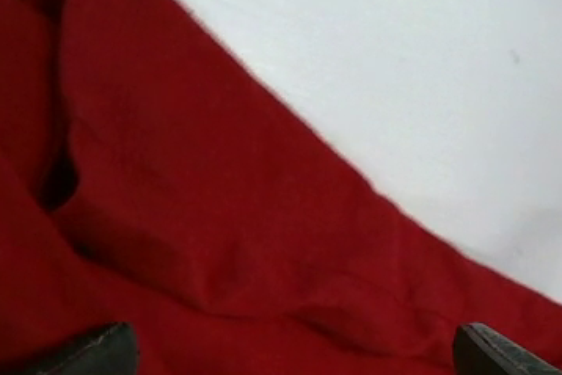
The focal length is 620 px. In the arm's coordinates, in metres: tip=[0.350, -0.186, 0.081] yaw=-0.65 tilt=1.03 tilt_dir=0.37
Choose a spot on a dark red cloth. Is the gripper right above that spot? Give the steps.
Dark red cloth: pixel (292, 309)
Spot straight below the gripper: (201, 315)
Offset right in the picture ≈ 0.035 m
Offset up in the picture ≈ -0.002 m
Picture right, in the arm's axes = (cos(yaw), sin(yaw)) = (cos(-0.65), sin(-0.65)) = (0.796, -0.605)
Picture up, in the arm's axes = (-sin(yaw), cos(yaw)) = (0.605, 0.796)
Move = offset right · picture right + offset up · picture up = 0.035 · (0.796, -0.605) + (-0.002) · (0.605, 0.796) = (0.027, -0.023) m
Goal = tip + move = (0.350, -0.186) + (0.027, -0.023) = (0.377, -0.209) m
Distance to move = √(0.027² + (-0.023)²) = 0.035 m
Lined up (within 0.02 m)? 0.035 ≥ 0.02, so no
